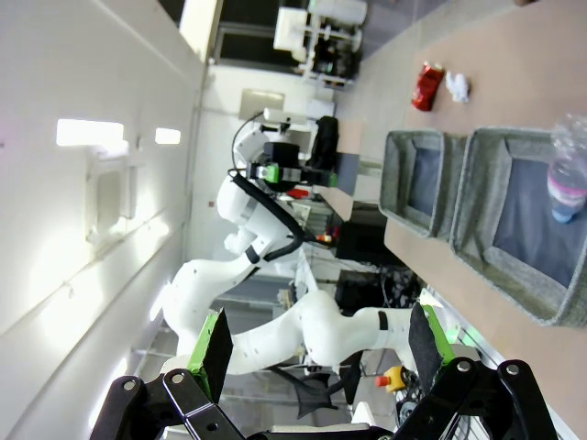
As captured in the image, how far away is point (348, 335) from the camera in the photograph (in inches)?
30.74

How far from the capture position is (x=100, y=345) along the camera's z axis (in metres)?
2.593

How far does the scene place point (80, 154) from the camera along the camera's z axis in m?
2.093

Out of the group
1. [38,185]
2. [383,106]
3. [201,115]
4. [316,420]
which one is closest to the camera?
[38,185]

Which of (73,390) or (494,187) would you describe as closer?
(494,187)

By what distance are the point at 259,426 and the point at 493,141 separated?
327.2 cm

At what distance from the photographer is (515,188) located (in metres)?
0.456

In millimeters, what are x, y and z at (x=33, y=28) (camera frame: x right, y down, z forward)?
(-1482, -1158, 1250)

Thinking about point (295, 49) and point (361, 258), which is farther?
point (295, 49)

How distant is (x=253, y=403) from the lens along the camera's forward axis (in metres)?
3.133

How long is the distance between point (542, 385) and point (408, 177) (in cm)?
63.0

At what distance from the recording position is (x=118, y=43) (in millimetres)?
2293

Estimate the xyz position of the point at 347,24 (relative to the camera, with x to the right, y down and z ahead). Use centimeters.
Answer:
(82.6, -305.1, 430.1)

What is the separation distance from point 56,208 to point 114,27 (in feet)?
5.094

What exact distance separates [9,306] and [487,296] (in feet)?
7.076

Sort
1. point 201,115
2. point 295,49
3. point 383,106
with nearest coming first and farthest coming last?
point 383,106, point 295,49, point 201,115

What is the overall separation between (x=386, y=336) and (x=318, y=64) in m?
4.576

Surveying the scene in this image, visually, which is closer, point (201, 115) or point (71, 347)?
point (71, 347)

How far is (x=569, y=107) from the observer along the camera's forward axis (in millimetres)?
335

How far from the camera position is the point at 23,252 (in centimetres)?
153.9

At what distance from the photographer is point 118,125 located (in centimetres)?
262.2

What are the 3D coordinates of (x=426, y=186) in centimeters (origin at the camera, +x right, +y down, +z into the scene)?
(33.0, -10.6, 77.1)

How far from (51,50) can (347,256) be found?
2.283 m
